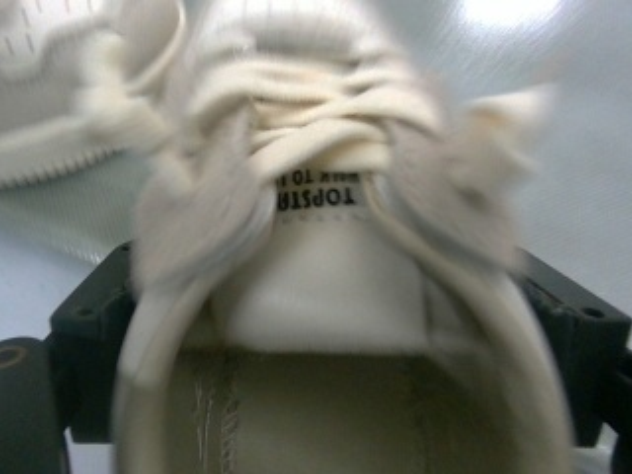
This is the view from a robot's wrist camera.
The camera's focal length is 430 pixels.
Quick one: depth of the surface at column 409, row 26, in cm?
Roughly 16.5 centimeters.

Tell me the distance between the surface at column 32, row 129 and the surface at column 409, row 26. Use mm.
That's roughly 136 millimeters.

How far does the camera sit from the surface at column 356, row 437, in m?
0.078 meters or so.

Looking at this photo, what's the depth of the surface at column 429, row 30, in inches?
The depth is 6.5 inches.

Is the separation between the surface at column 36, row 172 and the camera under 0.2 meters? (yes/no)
Yes.

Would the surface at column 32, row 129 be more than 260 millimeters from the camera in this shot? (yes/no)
No.

